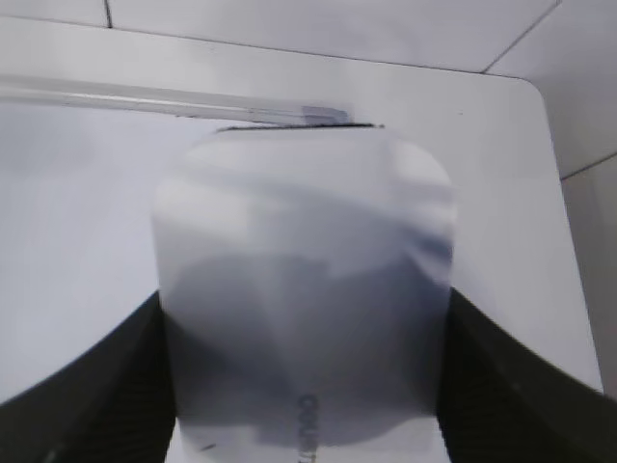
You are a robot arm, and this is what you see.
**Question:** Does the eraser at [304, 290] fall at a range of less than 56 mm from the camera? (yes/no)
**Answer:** no

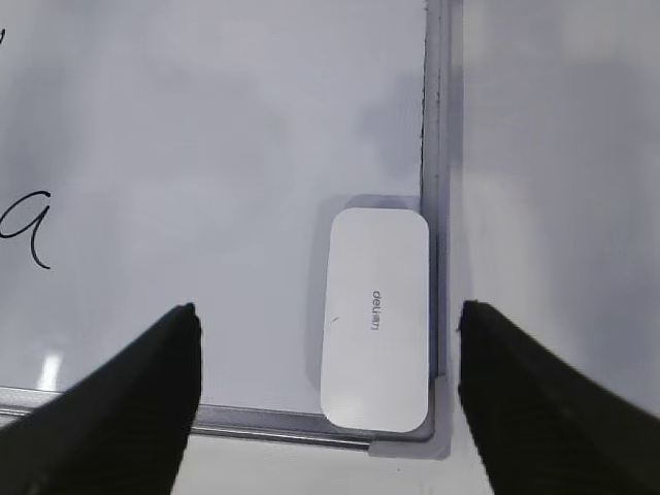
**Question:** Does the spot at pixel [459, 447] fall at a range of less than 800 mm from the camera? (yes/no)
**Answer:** yes

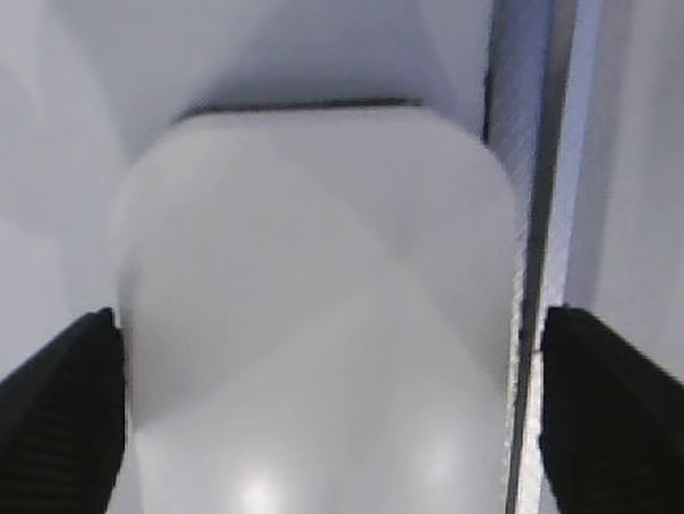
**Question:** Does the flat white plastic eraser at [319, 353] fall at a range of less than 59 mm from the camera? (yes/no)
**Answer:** no

